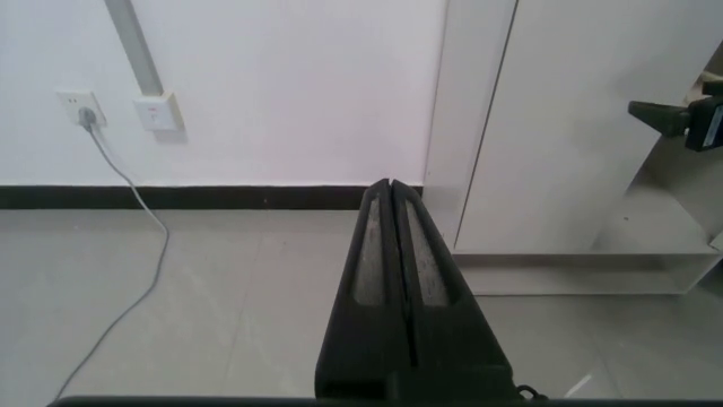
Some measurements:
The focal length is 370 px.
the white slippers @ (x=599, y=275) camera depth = no white slippers in view
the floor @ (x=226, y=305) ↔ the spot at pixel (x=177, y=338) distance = 0.09 metres
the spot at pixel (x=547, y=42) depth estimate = 0.36 metres
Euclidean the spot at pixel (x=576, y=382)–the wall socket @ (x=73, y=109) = 0.94 metres
